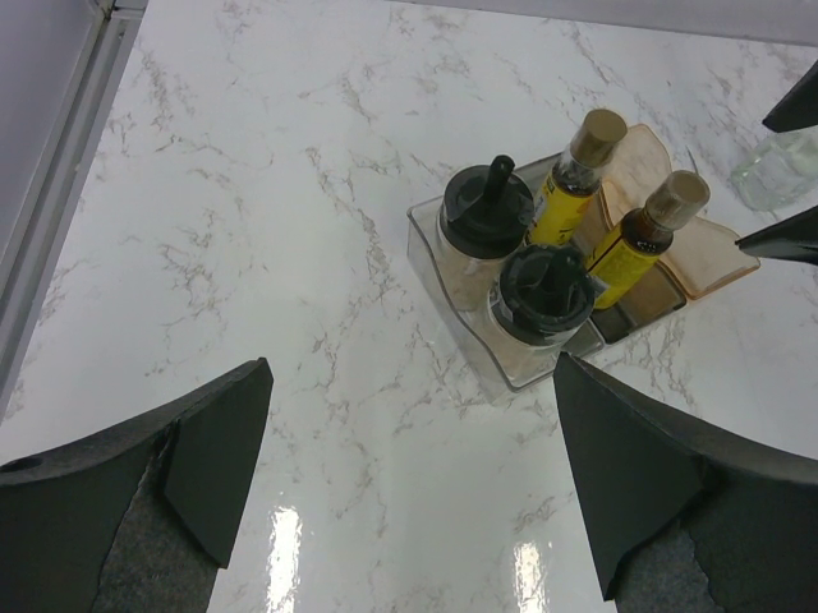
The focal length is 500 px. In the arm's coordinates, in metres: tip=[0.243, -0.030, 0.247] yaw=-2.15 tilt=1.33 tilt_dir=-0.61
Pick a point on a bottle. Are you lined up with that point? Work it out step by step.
Bottle: pixel (632, 248)
Where the gripper would land, going straight down: (381, 477)
Error right in the image ≈ 0.165 m
Error up in the image ≈ 0.137 m
Image right, in the arm's axes = (cos(yaw), sin(yaw)) = (cos(-2.15), sin(-2.15)) = (-0.547, -0.837)
Image up, in the arm's axes = (-sin(yaw), cos(yaw)) = (0.837, -0.547)
Move = error right × image right + error up × image up = 0.165 × (-0.547, -0.837) + 0.137 × (0.837, -0.547) = (0.024, -0.213) m
New position = tip + move = (0.243, -0.030) + (0.024, -0.213) = (0.267, -0.243) m
Length of the move = √(0.024² + (-0.213)²) = 0.214 m
Lined up (within 0.02 m)? 0.214 ≥ 0.02, so no
